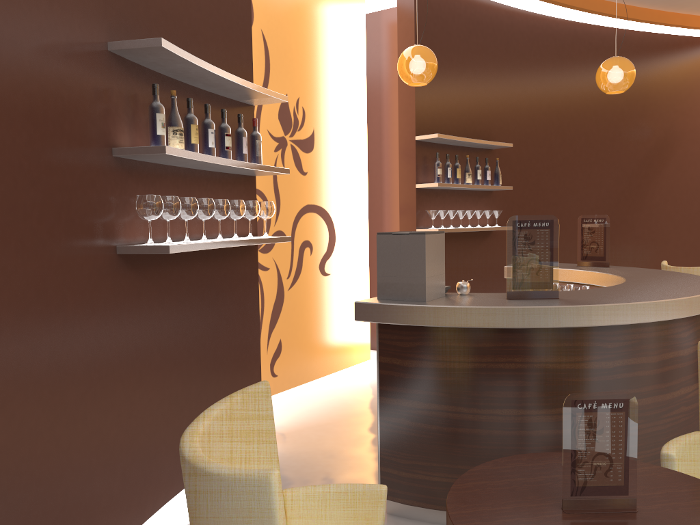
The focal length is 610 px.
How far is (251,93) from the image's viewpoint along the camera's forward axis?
3505mm

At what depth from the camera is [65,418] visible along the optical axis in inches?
89.3

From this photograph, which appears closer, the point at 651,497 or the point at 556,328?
the point at 651,497

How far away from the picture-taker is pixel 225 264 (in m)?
3.59

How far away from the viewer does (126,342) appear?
2.71 meters

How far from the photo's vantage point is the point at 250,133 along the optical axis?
383 centimetres

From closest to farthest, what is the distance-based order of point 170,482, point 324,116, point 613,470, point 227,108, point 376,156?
1. point 613,470
2. point 170,482
3. point 227,108
4. point 324,116
5. point 376,156

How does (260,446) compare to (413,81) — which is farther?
(413,81)

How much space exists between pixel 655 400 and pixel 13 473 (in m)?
2.78

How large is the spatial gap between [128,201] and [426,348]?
5.06ft

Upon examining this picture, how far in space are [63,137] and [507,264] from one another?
6.71ft

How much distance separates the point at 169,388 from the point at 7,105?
5.27 ft

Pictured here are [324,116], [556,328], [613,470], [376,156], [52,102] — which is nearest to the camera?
[613,470]

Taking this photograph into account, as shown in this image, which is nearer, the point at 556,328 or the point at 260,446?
the point at 260,446

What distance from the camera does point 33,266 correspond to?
6.84 feet

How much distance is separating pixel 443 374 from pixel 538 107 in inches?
195

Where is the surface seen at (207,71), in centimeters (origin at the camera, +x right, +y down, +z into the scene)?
(-70, -93, 297)

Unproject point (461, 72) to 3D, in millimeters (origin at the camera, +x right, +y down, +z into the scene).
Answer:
(1127, -1925, 6151)

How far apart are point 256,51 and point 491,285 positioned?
3.46 meters

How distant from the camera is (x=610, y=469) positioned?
5.59 ft

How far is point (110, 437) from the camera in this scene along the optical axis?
2580 millimetres

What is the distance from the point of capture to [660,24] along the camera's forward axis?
24.7 feet

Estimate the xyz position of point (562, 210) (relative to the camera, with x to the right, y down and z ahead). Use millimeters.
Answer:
(2526, -614, 7214)
